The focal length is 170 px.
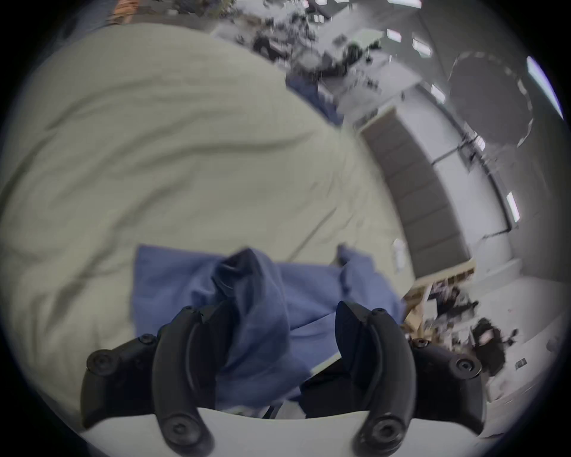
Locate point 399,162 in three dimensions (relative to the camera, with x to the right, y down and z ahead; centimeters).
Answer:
(72.9, -42.3, 86.7)

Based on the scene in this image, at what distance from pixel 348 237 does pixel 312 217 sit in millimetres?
114

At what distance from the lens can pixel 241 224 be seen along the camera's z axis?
181mm

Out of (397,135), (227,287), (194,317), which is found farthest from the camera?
(397,135)

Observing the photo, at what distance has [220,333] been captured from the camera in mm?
85

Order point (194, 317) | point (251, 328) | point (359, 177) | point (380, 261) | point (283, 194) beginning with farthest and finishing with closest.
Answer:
point (359, 177), point (380, 261), point (283, 194), point (251, 328), point (194, 317)

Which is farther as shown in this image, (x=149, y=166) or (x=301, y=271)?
(x=301, y=271)

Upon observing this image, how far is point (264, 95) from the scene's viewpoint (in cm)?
34.1

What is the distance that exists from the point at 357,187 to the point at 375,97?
2803mm

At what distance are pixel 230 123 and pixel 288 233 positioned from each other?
192 millimetres

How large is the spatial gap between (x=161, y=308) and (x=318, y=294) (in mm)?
167

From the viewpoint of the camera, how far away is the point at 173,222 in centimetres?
13.2

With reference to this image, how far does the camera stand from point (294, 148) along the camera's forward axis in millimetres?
320

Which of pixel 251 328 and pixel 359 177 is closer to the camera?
pixel 251 328

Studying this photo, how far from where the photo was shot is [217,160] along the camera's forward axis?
0.186m

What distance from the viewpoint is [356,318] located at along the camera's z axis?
0.255 ft

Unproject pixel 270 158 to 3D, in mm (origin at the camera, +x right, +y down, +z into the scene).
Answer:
(-24, -114, 256)

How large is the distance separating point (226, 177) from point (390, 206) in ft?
2.951

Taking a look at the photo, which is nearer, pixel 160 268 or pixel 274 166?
pixel 160 268

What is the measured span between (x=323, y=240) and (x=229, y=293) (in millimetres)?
189

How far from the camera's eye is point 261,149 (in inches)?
9.78

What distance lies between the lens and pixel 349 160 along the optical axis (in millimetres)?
564

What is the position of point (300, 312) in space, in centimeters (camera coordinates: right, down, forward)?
(1.6, 9.1, 16.8)
